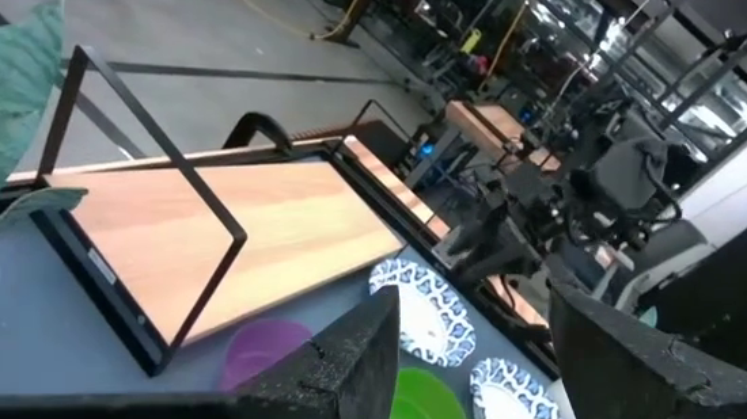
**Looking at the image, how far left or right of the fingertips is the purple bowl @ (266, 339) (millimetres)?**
Roughly 182 mm left for the purple bowl @ (266, 339).

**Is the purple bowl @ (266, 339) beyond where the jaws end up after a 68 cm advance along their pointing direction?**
Nope.

